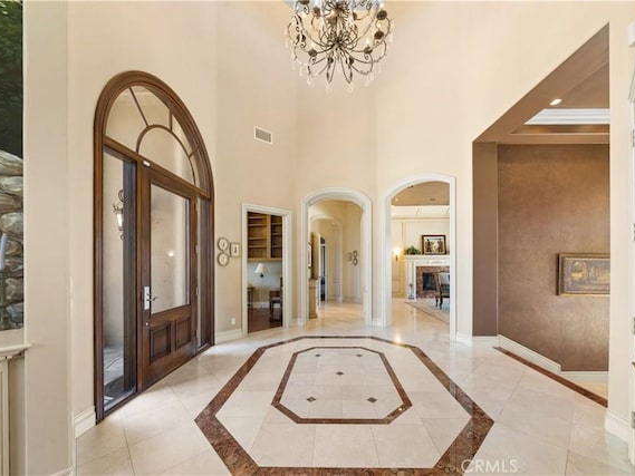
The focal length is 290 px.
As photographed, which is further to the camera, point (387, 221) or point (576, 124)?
point (387, 221)

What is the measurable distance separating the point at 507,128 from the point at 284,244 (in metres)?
4.30

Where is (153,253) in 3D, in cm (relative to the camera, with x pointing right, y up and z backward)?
(-191, -18, -347)

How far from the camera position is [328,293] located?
10.1 meters

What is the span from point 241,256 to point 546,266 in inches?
208

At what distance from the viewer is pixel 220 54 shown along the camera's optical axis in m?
4.91

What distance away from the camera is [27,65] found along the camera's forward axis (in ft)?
5.85

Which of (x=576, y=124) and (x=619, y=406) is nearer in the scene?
(x=619, y=406)

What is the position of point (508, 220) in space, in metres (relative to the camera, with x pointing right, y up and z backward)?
(3.27, 0.30, -4.91)

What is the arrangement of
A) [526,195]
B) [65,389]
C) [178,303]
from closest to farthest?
1. [65,389]
2. [178,303]
3. [526,195]

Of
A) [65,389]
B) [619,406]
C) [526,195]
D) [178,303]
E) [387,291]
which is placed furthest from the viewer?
[387,291]

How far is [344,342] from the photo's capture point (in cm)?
493

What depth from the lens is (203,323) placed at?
4.66 metres

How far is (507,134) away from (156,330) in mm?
5493

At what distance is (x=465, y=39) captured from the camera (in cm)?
466

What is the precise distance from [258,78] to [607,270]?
7126 millimetres

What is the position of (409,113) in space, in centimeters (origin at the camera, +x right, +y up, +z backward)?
(181, 246, -570)

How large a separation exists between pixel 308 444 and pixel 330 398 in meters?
0.74

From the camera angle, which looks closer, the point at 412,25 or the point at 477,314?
the point at 477,314

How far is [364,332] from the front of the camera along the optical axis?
5.57 metres

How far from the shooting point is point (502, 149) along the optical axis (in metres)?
4.94

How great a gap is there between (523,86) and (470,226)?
2.10 metres

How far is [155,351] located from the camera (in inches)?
136
